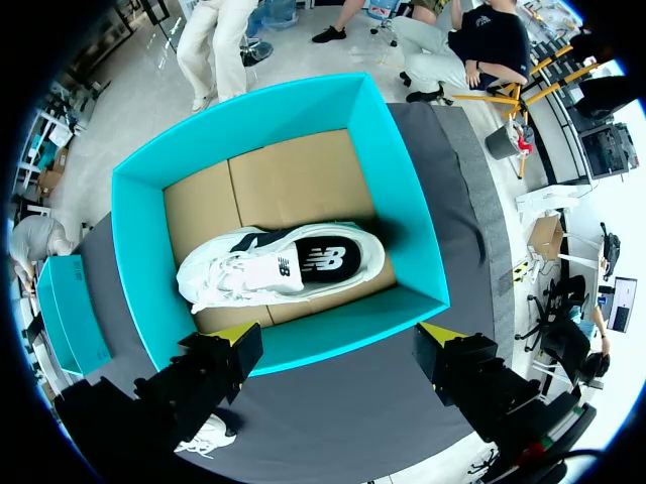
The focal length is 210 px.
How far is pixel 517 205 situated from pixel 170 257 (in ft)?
6.82

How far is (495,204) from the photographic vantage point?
0.38m

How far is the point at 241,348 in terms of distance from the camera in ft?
0.27

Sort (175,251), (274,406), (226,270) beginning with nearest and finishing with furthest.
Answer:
1. (226,270)
2. (175,251)
3. (274,406)

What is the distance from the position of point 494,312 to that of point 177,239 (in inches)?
26.33

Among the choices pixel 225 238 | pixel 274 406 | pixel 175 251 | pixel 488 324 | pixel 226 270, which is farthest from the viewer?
pixel 488 324

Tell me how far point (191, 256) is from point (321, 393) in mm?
325

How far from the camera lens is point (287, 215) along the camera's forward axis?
1.026 feet

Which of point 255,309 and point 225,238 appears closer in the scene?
point 225,238

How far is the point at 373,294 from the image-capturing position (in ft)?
1.08

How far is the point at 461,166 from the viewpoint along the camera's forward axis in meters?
0.37

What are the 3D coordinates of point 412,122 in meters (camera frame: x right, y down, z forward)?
(0.145, -0.249, 0.349)

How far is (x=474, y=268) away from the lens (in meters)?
0.37

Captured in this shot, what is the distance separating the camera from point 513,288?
0.40 metres

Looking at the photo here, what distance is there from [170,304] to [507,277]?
0.68 meters

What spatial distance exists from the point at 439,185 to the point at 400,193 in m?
0.17

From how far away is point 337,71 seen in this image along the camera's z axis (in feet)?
3.59

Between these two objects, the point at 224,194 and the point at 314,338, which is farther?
the point at 224,194

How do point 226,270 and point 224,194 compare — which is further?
point 224,194

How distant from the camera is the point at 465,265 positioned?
14.41 inches

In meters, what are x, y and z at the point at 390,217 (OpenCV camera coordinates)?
(0.071, -0.043, 0.289)

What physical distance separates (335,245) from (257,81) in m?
1.46

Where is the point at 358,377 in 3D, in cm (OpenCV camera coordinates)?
(3.7, 23.9, 33.8)
